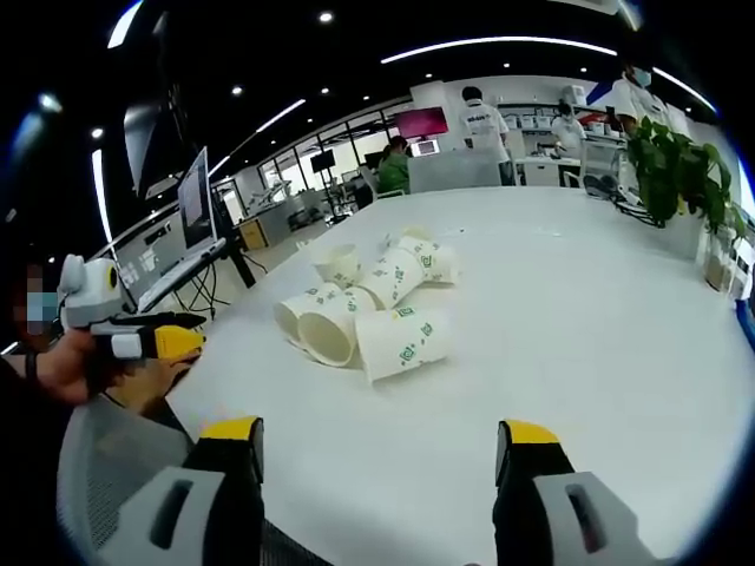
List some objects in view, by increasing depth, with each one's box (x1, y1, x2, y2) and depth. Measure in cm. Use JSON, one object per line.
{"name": "white paper cup", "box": [355, 307, 451, 382], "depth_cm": 21.4}
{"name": "white paper cup", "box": [298, 288, 375, 367], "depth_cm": 26.4}
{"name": "white paper cup", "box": [274, 283, 342, 347], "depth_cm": 30.7}
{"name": "white paper cup", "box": [357, 248, 425, 310], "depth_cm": 32.9}
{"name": "white paper cup", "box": [398, 236, 459, 284], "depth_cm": 34.3}
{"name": "white paper cup", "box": [314, 244, 361, 289], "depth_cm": 34.5}
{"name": "white paper cup", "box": [380, 225, 433, 251], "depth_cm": 42.1}
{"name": "computer monitor", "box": [177, 147, 217, 256], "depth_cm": 47.4}
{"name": "white desk", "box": [514, 156, 580, 186], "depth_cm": 195.6}
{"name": "office chair", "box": [360, 165, 406, 202], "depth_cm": 229.7}
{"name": "computer monitor", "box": [395, 107, 448, 139], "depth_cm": 233.6}
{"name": "computer monitor", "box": [411, 139, 440, 157], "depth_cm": 256.7}
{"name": "computer monitor", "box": [310, 150, 335, 173], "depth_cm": 367.0}
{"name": "computer monitor", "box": [365, 152, 383, 170], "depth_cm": 390.9}

